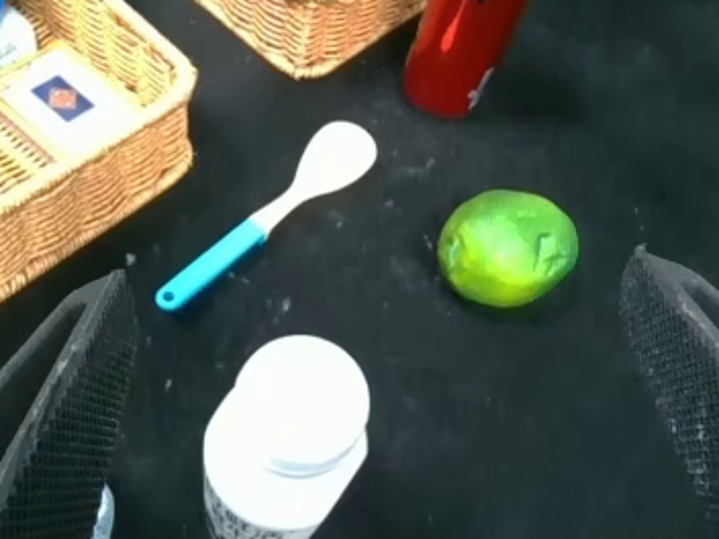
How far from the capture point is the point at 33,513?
0.075 meters

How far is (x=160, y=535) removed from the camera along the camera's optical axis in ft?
0.959

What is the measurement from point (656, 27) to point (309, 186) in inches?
14.37

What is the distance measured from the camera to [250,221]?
0.382m

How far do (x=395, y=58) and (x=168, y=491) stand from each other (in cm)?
34.6

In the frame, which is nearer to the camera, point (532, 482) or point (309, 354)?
point (309, 354)

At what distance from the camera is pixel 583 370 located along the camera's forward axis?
0.389 m

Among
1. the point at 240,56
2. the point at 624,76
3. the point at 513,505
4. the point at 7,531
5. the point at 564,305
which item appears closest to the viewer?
the point at 7,531

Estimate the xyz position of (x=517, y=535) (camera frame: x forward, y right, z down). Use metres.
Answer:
(0.328, 0.079, 0.134)

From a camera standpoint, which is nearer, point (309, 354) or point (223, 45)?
point (309, 354)

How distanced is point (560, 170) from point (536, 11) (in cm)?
17.0

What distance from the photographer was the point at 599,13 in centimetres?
57.8

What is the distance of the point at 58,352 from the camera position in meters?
0.092

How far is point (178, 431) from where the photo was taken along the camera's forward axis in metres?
0.320

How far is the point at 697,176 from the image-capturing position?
497mm

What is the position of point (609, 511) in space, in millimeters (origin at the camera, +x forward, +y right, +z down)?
(345, 131, 127)

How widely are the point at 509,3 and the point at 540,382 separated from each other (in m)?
0.225

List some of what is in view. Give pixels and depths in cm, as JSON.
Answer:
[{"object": "bottle", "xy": [282, 448], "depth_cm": 18.5}]
